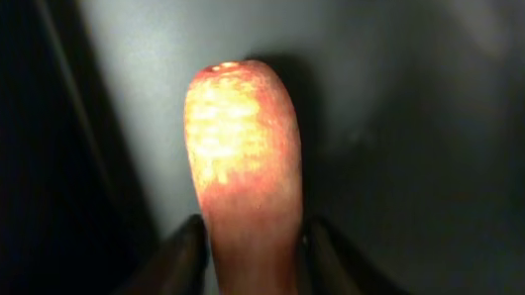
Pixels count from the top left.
- fingertips → the orange carrot stick @ (241,120): 40 millimetres
